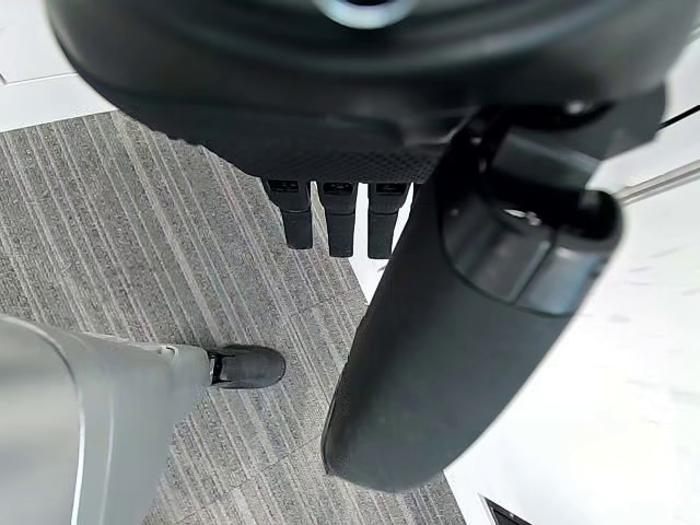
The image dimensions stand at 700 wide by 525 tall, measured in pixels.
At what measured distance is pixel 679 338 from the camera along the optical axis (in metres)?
0.22

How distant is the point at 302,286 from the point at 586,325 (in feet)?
1.50

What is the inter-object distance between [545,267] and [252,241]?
1.980 feet

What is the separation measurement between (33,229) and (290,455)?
0.53 metres

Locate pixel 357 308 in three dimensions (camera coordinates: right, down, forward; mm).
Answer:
(-20, 59, 646)

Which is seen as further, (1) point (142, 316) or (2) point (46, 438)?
(1) point (142, 316)

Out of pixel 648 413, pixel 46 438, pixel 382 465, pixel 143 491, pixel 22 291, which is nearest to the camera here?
pixel 382 465

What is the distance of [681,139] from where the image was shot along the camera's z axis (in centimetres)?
18.1

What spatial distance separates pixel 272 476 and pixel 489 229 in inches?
24.92

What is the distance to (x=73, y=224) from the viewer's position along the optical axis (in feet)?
1.64

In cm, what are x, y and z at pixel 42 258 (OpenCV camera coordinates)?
(-48.5, -3.1, 48.0)

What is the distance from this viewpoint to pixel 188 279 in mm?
547

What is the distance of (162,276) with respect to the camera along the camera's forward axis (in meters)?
0.53

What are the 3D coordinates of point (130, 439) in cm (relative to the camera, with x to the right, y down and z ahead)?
(-11.8, 7.9, 16.2)

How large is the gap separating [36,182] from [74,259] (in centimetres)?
13.2

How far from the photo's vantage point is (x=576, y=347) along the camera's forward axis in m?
0.29

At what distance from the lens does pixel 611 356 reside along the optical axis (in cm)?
26.2

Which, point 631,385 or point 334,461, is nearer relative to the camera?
point 334,461

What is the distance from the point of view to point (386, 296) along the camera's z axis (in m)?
0.05

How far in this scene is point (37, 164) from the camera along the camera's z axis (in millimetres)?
493

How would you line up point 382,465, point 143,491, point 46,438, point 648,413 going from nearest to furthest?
point 382,465 < point 46,438 < point 143,491 < point 648,413

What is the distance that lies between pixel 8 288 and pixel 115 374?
0.50m

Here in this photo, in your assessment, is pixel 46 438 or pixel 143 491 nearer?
pixel 46 438
